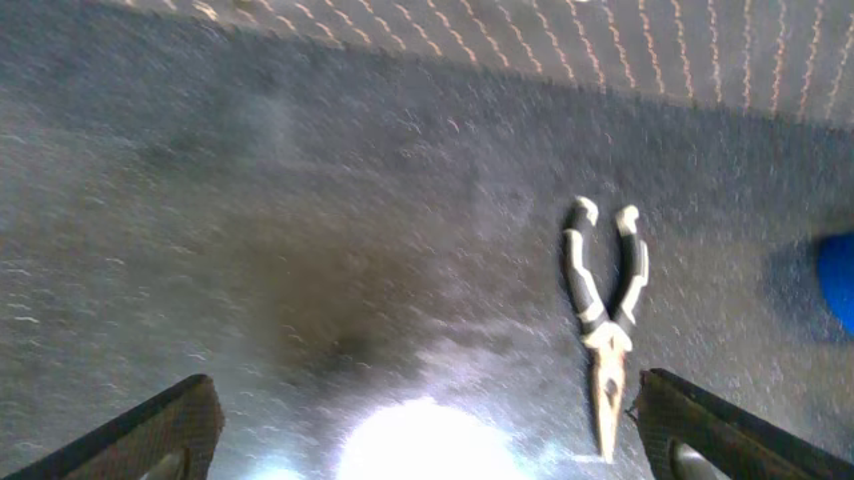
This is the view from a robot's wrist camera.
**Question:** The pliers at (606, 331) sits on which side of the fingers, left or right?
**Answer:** Right.

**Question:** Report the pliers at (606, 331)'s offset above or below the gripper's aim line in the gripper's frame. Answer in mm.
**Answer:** Down 103 mm.

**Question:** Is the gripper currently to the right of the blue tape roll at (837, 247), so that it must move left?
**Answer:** No.

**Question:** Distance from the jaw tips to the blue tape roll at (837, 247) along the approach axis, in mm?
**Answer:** Around 249 mm.

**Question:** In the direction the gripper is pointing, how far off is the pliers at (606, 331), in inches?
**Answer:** Around 6.4 in.

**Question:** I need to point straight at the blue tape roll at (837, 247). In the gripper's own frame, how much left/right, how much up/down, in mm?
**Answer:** Right 314 mm; down 81 mm.

